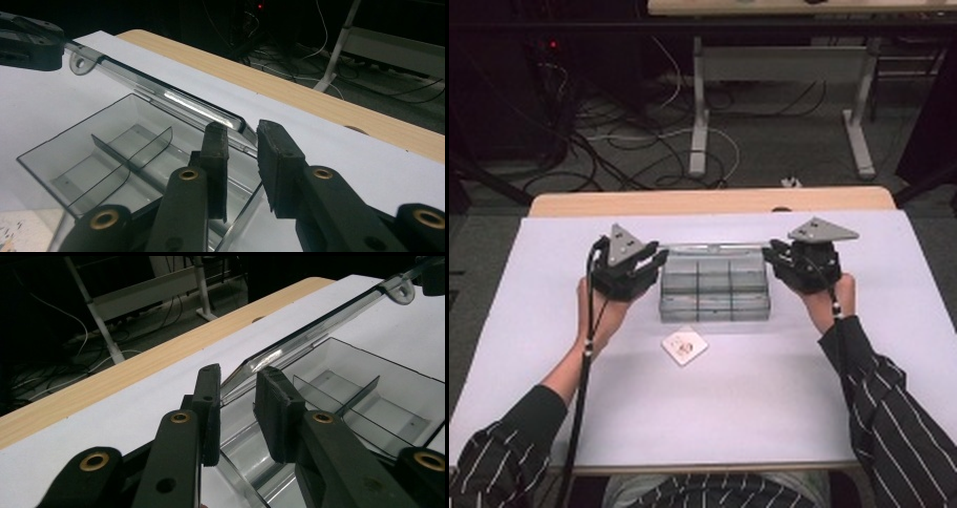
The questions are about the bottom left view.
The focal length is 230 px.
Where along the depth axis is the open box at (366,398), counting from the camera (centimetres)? Roughly 24.0 centimetres.
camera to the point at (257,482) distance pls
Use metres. 0.190 metres from the camera.
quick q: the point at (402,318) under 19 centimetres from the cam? No
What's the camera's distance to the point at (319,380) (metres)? About 0.271 metres from the camera.
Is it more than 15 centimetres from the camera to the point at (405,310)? Yes
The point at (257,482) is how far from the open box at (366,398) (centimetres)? Somewhere around 14.9 centimetres.
